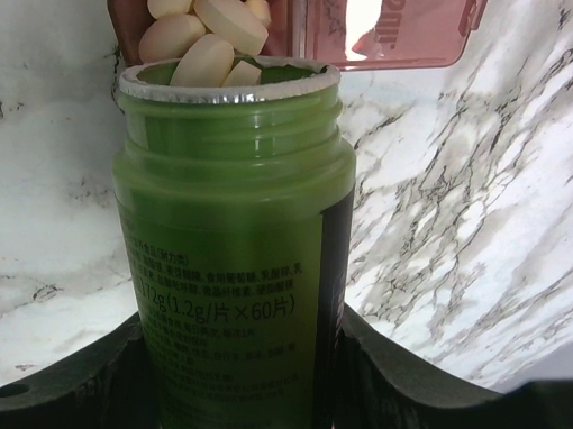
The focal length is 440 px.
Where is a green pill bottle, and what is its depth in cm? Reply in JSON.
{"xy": [235, 178], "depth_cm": 7.1}
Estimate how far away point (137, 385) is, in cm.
9.2
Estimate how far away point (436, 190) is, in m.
0.204
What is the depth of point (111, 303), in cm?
20.3
